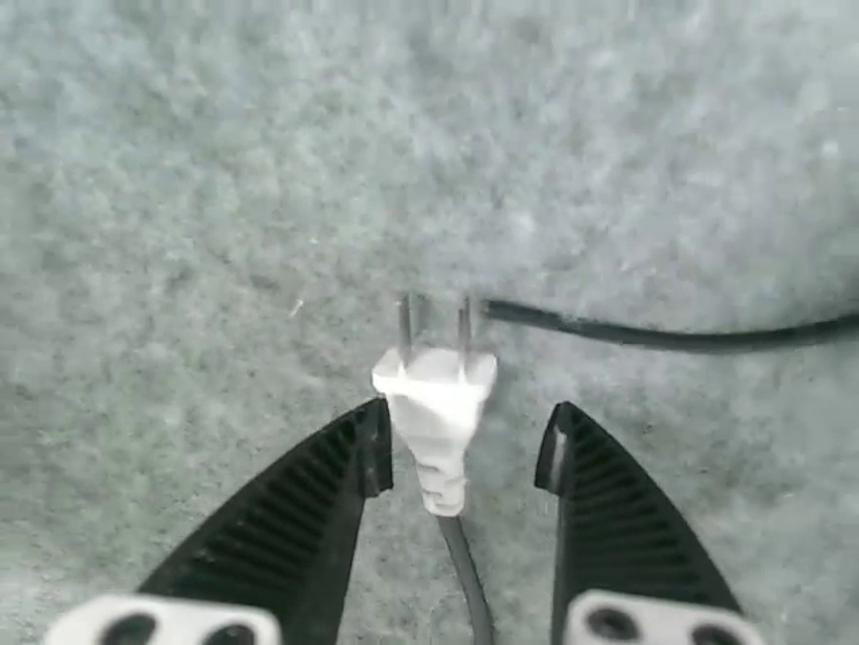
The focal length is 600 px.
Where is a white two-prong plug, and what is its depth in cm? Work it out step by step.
Position in the image: (436, 389)
Edge pixels: (376, 389), (480, 415)
Apparent span = sqrt((480 - 376)^2 + (415 - 389)^2) = 107 px
Real span: about 2.2 cm
Depth = focal length * real span / apparent span = 600 * 2.2 / 107 = 12.3 cm
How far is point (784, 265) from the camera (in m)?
0.117
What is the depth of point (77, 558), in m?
0.169
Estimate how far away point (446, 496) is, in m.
0.138
